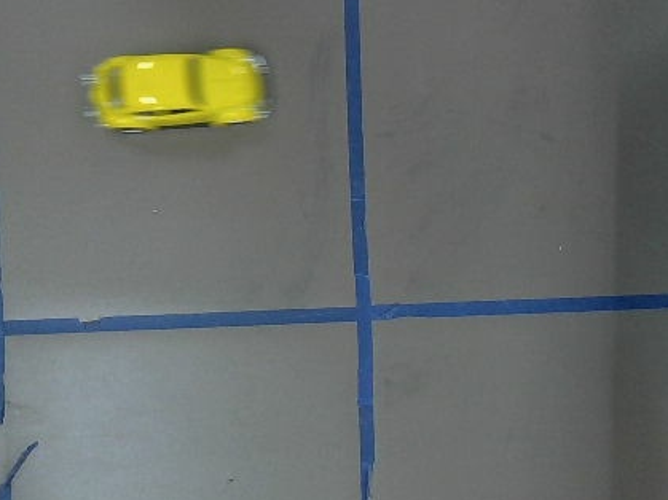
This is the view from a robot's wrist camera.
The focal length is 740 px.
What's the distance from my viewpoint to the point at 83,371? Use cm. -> Roughly 49.8cm.
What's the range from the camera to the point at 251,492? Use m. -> Roughly 0.496m.
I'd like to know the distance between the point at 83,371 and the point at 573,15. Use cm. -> Roughly 40.7cm in a straight line.
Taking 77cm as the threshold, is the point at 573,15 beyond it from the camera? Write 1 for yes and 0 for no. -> 0
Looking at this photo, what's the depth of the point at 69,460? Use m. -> Roughly 0.497m.
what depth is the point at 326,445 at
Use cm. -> Maybe 49.6cm.
